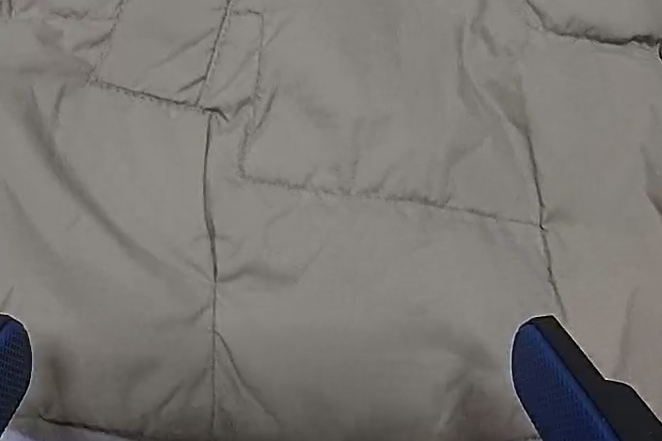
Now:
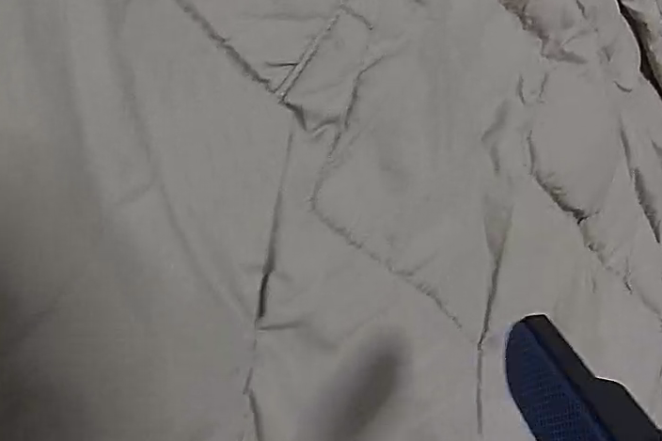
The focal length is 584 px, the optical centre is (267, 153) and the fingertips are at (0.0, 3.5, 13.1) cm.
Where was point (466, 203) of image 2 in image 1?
[437, 101]
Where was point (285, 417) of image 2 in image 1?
[251, 346]
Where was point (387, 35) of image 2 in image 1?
[279, 9]
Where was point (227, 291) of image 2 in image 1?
[182, 263]
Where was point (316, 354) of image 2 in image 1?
[277, 287]
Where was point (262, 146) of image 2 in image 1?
[187, 150]
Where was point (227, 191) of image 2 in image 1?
[159, 193]
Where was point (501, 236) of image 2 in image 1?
[520, 109]
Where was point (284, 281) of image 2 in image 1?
[226, 241]
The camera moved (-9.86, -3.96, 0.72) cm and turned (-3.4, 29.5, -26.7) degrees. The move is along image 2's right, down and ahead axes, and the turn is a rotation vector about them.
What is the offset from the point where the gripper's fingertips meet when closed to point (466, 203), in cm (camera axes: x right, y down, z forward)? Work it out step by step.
Match in image 1: (437, 101)
Lens distortion: small
With the camera's turn undone = (437, 101) rotated by (3.4, -29.5, 26.7) degrees = (154, 79)
Parallax in x = 154 − 466 = -312 px
Pixels from centre = 154 − 267 = -113 px
Depth = (focal length × move right − pixels from centre × move ahead) ÷ parallax = (584 × (-9.86) − (-113) × 0.72) ÷ (-312) = (-5758.24 − (-81.36)) ÷ (-312) = -5676.88 ÷ (-312) = 18.2 cm
Right of the camera ≈ 6.5 cm
Down from the camera ≈ 1.6 cm
Offset = (right, down, depth) − fingertips = (6.5, 1.6, 18.2) − (0.0, 3.5, 13.1) = (6.5, -1.9, 5.1) cm
Between the fingers? no
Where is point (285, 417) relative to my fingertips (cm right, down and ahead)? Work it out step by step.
Match in image 1: (251, 346)
Lens distortion: large, but it has little effect on this depth
With the camera's turn undone = (251, 346) rotated by (3.4, -29.5, 26.7) degrees = (-171, 233)
Parallax in x = -171 − 285 = -456 px
Pixels from centre = -171 − 267 = -438 px
Depth = (focal length × move right − pixels from centre × move ahead) ÷ parallax = (584 × (-9.86) − (-438) × 0.72) ÷ (-456) = (-5758.24 − (-315.36)) ÷ (-456) = -5442.88 ÷ (-456) = 11.9 cm
Right of the camera ≈ 0.4 cm
Down from the camera ≈ 5.8 cm
Offset = (right, down, depth) − fingertips = (0.4, 5.8, 11.9) − (0.0, 3.5, 13.1) = (0.4, 2.3, -1.2) cm
Between the fingers? no
